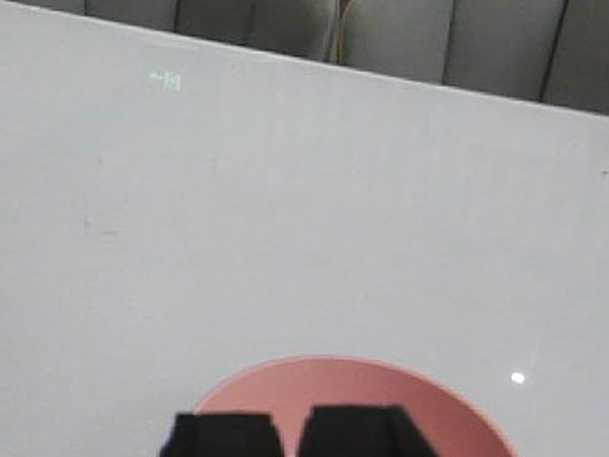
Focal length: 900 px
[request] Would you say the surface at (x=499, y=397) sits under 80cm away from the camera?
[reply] Yes.
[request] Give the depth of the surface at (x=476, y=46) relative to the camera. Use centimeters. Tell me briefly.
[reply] I'd estimate 113.2cm.
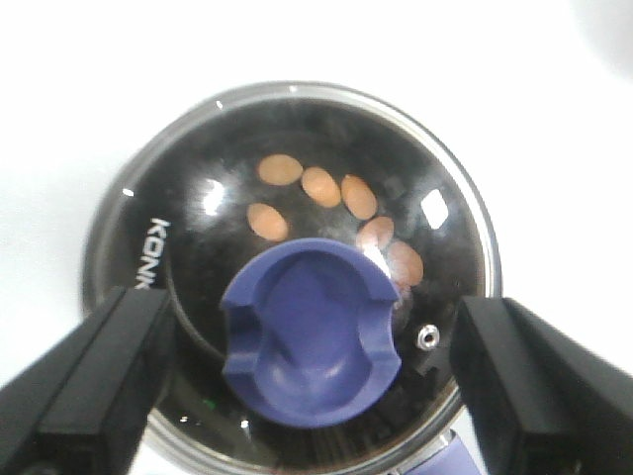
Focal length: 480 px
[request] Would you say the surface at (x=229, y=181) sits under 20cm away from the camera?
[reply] No.
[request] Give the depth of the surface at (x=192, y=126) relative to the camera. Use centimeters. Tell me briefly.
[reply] I'd estimate 18.5cm.
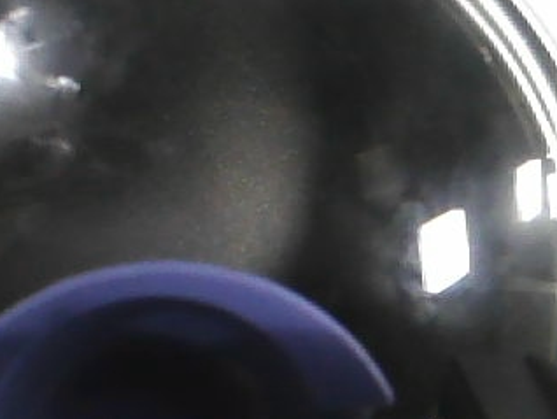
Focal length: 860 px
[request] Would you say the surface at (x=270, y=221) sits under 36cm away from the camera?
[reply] Yes.
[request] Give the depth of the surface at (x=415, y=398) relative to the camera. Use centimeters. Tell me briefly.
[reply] I'd estimate 20.2cm.
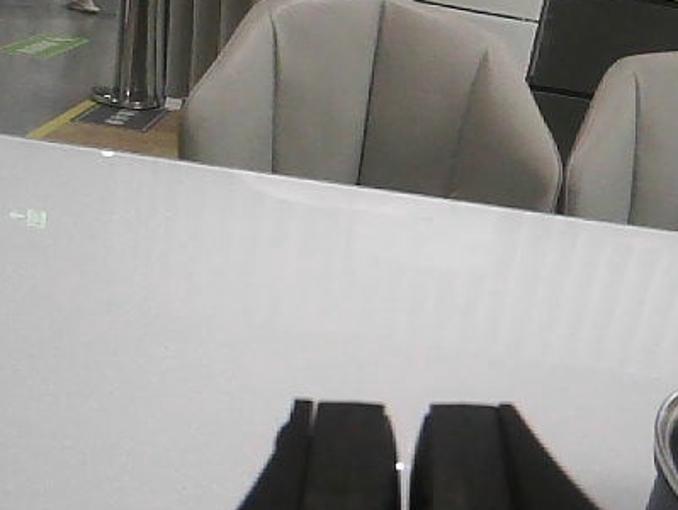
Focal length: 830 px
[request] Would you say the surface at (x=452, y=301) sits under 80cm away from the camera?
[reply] Yes.
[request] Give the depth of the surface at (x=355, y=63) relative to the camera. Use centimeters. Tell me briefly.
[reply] I'd estimate 113.0cm.
